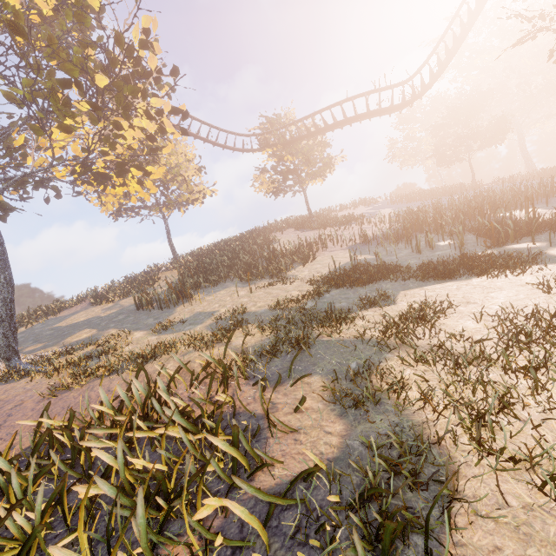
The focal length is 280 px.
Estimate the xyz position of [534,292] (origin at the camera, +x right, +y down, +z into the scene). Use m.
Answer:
(6.23, 0.35, 6.75)

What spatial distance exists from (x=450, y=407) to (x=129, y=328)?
1262 cm

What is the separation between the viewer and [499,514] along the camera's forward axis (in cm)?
244

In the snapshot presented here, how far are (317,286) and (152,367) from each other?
6939 mm

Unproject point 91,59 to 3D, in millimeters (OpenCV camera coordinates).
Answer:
(-6850, -8031, 10219)

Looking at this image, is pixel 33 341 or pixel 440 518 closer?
pixel 440 518

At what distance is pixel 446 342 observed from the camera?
5531mm

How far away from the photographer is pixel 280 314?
9719 mm

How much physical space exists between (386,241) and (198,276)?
515 inches

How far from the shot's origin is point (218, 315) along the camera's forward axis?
10523 millimetres

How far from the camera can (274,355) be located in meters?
6.69

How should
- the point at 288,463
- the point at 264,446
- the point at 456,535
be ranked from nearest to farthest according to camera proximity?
1. the point at 456,535
2. the point at 288,463
3. the point at 264,446

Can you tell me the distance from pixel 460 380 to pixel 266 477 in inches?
127

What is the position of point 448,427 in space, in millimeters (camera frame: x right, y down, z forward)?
(2147, 1885, 3496)

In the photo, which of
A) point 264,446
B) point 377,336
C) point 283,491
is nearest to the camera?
point 283,491

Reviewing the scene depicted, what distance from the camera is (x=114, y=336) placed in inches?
456

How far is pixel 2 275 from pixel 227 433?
12.0 metres

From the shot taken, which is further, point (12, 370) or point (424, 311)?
point (12, 370)

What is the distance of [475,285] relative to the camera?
811 cm

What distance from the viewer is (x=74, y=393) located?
280 inches

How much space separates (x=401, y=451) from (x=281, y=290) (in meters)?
10.00

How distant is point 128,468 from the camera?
3.52 m
